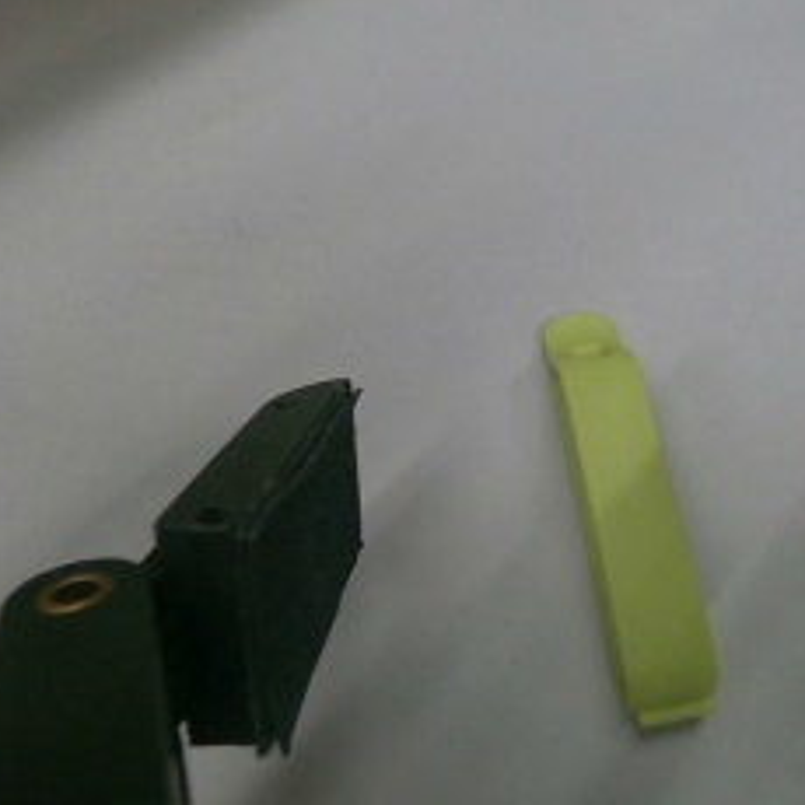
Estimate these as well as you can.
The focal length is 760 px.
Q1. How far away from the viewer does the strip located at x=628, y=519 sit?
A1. 10.8 centimetres

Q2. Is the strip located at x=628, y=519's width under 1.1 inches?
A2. yep

